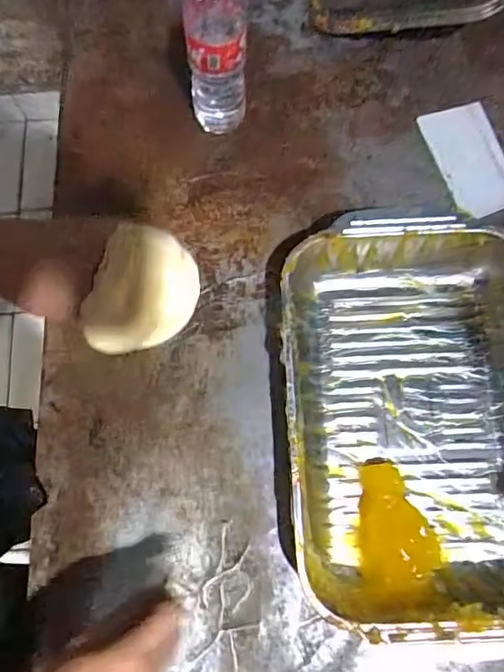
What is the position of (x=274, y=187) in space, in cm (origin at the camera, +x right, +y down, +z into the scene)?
(2.9, -19.4, 68.3)

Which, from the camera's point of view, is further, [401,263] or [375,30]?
[375,30]

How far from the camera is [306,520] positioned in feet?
1.663

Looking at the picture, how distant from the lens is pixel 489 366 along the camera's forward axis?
0.614 m

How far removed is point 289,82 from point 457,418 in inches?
20.09

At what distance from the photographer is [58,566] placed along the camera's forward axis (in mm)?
552

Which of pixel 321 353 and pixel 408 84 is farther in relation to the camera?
pixel 408 84

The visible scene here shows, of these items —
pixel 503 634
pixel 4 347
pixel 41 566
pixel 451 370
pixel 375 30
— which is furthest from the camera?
pixel 4 347

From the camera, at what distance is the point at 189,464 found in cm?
58.8

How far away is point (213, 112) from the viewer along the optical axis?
66.1cm

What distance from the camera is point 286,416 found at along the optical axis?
0.531 m

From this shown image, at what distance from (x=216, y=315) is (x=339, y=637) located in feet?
1.212

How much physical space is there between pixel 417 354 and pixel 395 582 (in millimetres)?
247

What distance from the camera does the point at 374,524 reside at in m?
0.544

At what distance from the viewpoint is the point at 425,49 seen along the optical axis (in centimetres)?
69.6

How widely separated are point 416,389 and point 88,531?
39.7cm

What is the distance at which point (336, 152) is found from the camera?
2.280ft

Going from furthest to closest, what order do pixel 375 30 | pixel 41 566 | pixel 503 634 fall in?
pixel 375 30 > pixel 41 566 > pixel 503 634

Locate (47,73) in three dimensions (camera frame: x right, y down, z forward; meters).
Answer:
(-0.572, -0.734, 1.457)

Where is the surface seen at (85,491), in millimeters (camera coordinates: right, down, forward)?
(-184, 171, 580)

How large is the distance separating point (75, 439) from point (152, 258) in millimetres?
333

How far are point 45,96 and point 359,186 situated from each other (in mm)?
1276
